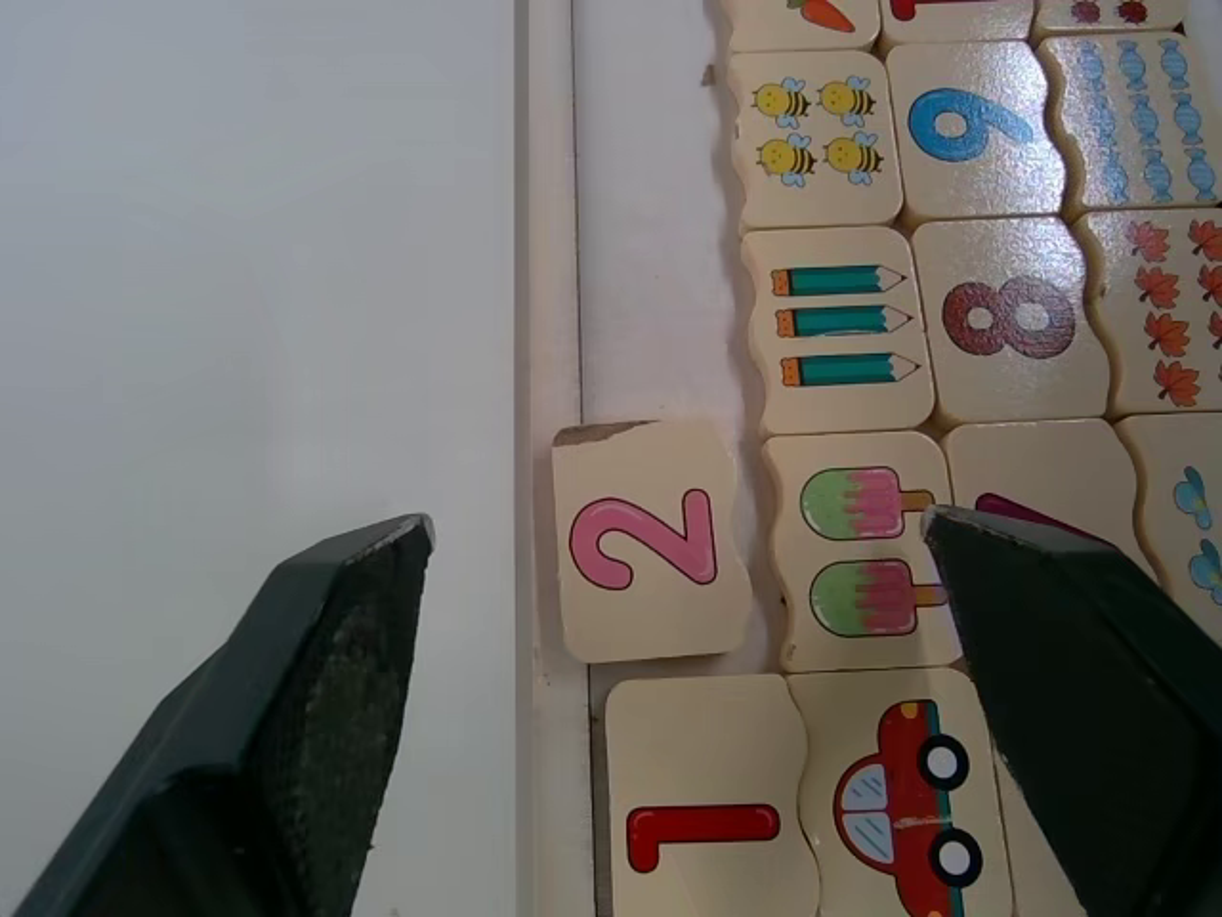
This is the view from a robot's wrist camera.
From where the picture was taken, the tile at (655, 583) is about 4.5 inches away.
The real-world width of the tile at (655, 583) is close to 1.0 inches.
